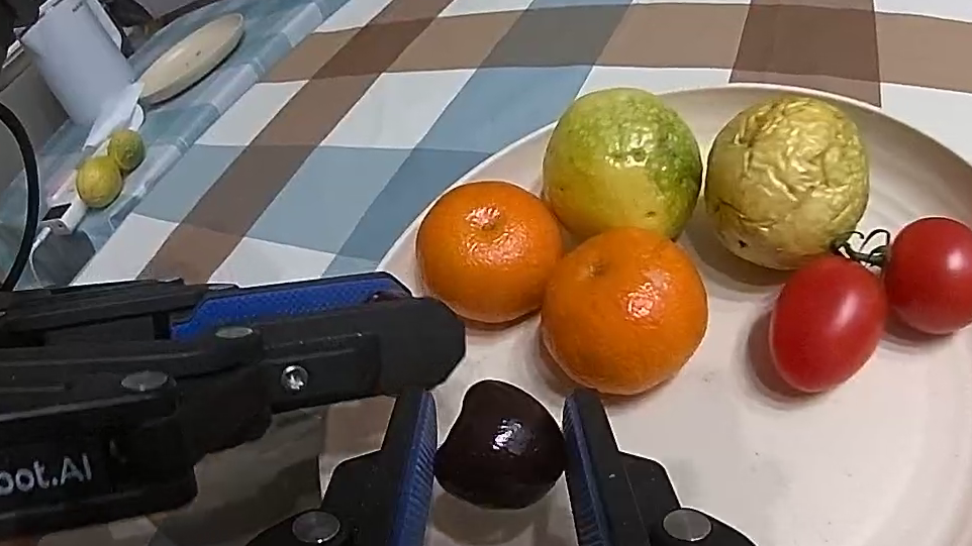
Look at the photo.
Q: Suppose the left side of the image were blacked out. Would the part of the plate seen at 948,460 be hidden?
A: no
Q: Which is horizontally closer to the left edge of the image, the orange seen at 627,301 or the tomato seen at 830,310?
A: the orange
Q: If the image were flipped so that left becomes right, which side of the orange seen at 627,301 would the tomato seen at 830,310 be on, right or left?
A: left
